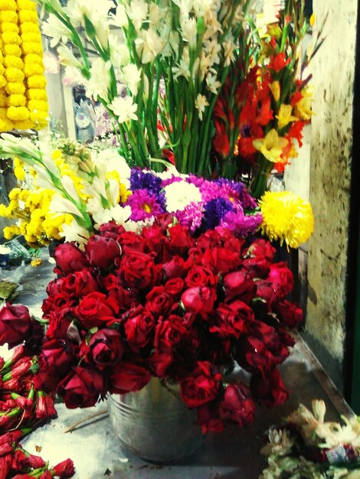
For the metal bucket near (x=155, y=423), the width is 0.159 meters.
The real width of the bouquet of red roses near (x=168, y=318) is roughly 0.345 meters.
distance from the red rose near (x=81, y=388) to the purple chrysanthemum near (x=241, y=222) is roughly 0.396 meters
